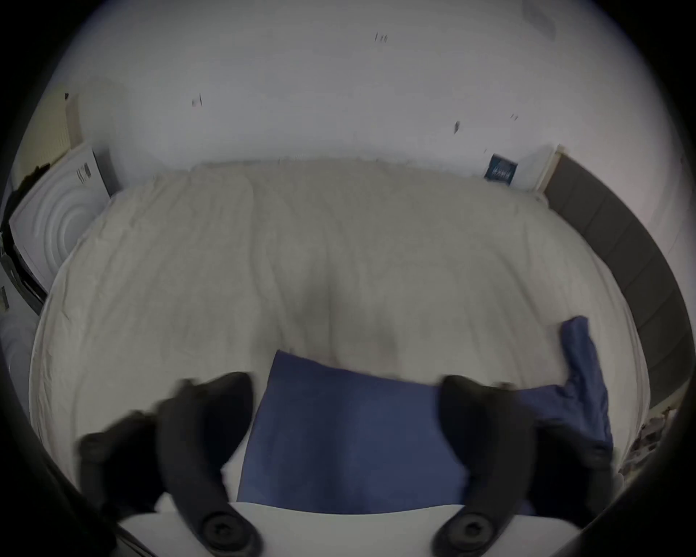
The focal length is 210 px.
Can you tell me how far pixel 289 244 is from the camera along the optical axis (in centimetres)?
29.4

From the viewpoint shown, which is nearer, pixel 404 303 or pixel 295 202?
pixel 404 303

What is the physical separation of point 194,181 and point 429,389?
715mm

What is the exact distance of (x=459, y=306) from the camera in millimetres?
251

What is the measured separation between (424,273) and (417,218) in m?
0.149

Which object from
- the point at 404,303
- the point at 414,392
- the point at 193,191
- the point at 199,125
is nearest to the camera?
the point at 414,392

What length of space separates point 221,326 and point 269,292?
71 mm

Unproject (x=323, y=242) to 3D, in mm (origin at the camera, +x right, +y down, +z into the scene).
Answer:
(-37, -55, 303)

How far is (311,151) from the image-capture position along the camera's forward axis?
0.659 metres

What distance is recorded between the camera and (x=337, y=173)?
1.620ft

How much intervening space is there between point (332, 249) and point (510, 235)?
1.397 feet

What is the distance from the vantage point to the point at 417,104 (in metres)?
0.525

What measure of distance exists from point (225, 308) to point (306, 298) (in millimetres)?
101

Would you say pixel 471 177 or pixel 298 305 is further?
pixel 471 177

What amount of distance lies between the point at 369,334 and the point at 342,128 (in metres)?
0.702

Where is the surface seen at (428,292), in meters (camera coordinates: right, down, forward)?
(0.106, 0.017, 0.261)

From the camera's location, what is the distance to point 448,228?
0.368 metres

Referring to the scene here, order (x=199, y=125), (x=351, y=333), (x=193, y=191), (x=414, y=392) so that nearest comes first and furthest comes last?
(x=414, y=392) → (x=351, y=333) → (x=193, y=191) → (x=199, y=125)

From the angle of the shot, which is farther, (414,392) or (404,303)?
(404,303)

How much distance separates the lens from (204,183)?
0.433 m

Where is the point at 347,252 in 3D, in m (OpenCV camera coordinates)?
(-0.002, -0.039, 0.294)

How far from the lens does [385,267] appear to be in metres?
0.281

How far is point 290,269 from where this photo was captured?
264mm
